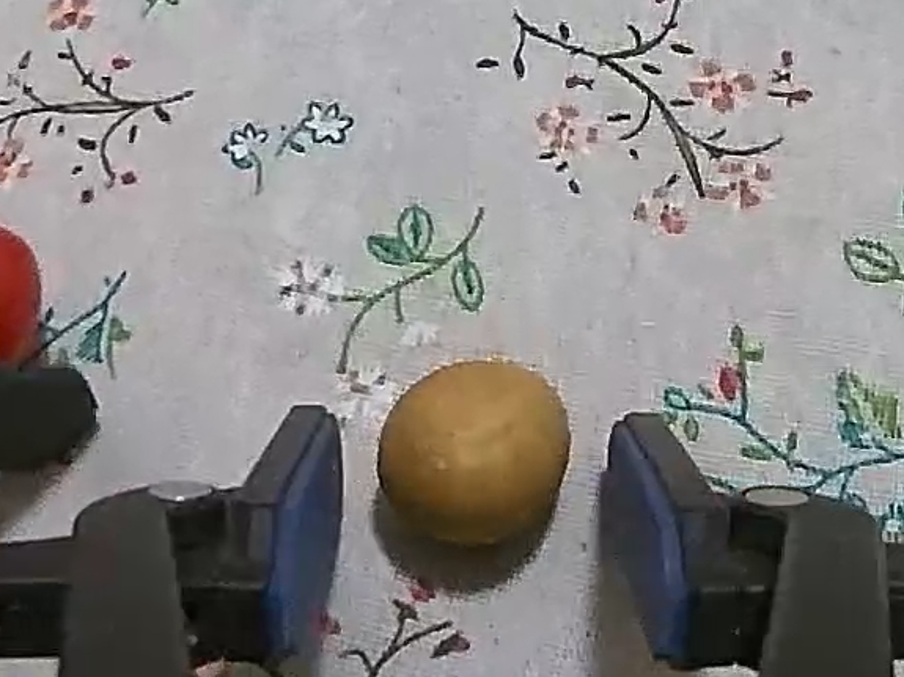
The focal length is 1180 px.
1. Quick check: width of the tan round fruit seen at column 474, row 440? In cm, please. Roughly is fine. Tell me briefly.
Something like 2 cm.
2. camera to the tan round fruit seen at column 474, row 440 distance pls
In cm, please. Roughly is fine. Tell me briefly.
Maybe 13 cm.
